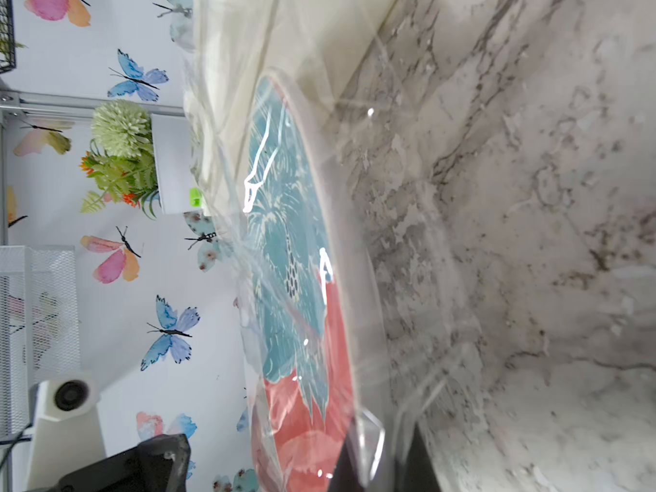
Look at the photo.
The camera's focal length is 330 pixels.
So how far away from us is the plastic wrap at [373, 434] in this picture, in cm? roughly 7.5 cm
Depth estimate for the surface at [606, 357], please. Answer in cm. roughly 8.2 cm
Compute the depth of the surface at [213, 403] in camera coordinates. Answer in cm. roughly 73.9 cm
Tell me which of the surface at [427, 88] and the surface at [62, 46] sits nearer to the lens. the surface at [427, 88]
